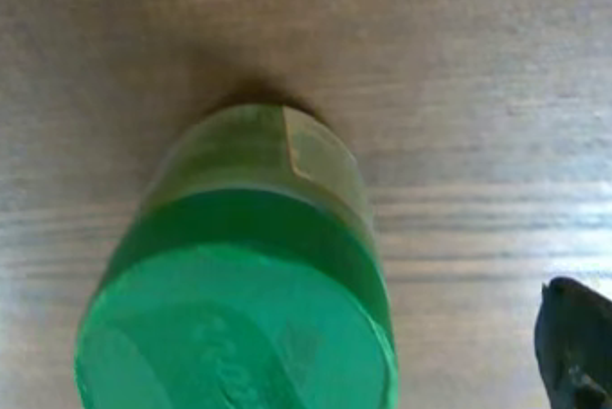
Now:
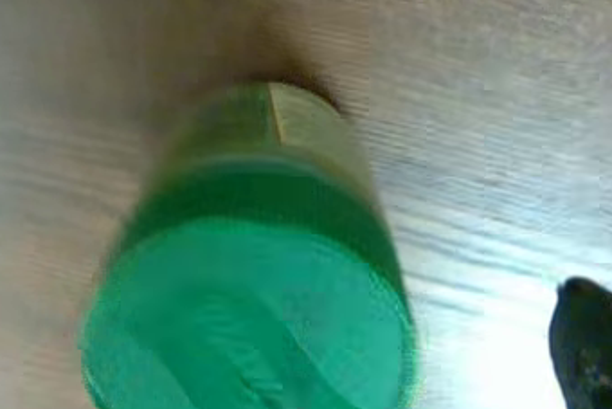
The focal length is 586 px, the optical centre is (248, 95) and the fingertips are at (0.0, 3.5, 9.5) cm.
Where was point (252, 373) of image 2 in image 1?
[239, 394]
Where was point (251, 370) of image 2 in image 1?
[238, 391]
